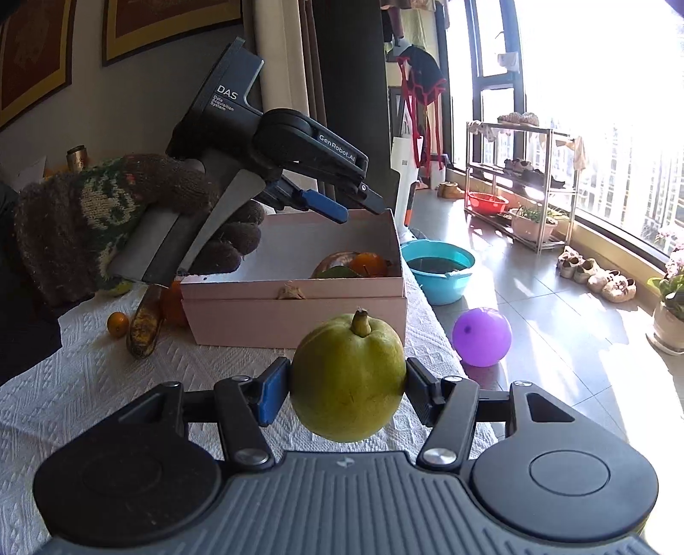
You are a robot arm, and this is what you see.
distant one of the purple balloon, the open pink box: The purple balloon.
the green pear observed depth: 10.5 cm.
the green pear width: 4.4 cm.
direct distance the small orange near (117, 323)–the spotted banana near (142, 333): 8.9 cm.
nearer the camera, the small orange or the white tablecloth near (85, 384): The white tablecloth.
